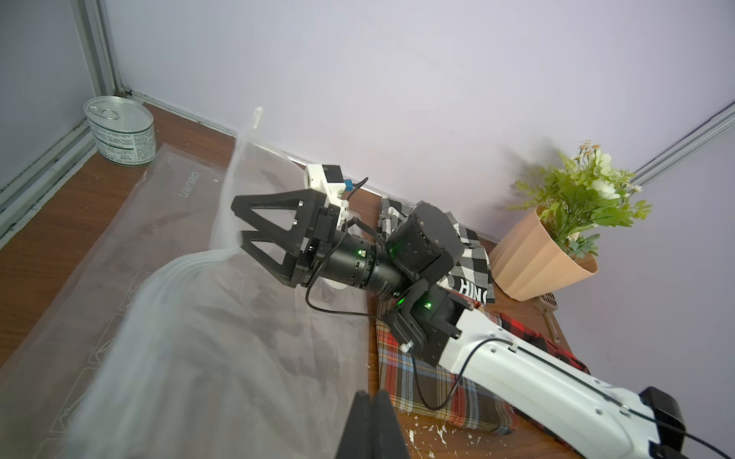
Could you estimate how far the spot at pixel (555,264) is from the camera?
approximately 58.0 cm
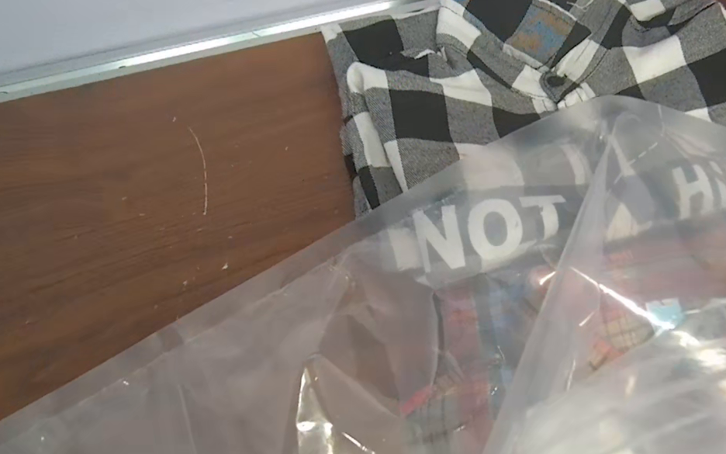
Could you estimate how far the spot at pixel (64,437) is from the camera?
approximately 31.7 cm
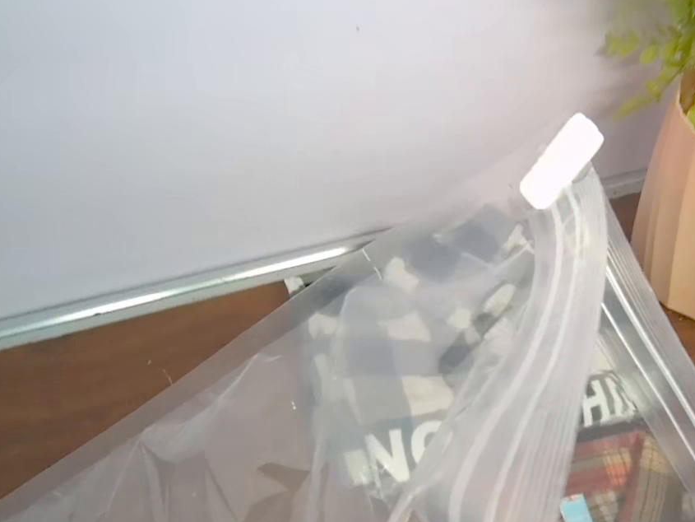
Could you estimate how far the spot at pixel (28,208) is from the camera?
approximately 47.7 cm
